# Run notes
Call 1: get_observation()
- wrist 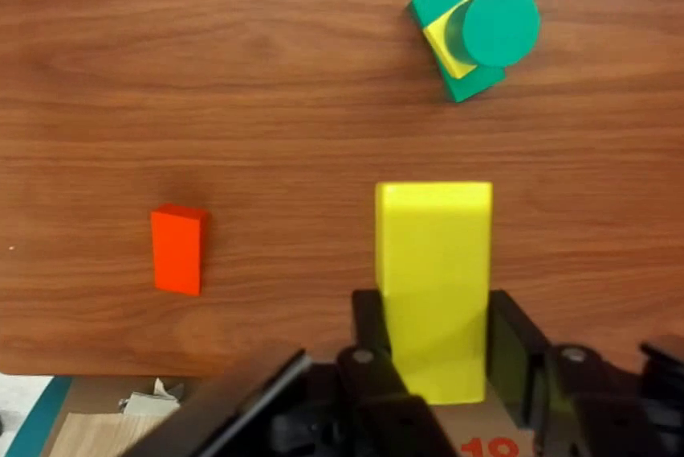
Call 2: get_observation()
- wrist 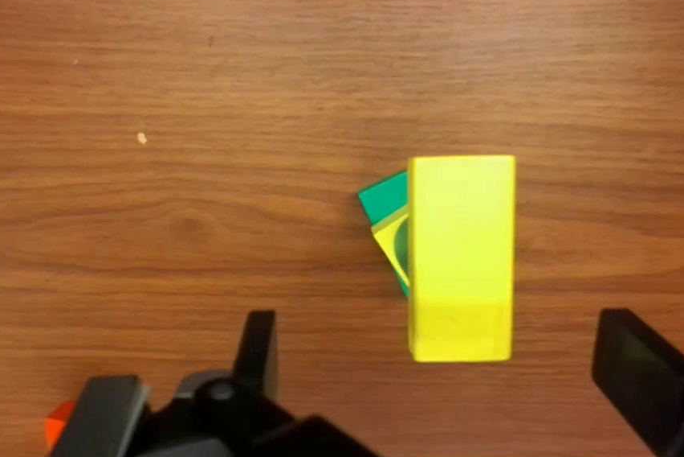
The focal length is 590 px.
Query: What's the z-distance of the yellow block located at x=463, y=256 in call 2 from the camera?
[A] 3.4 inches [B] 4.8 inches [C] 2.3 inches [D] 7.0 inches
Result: D
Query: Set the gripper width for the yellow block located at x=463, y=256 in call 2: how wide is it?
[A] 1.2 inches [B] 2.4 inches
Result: A
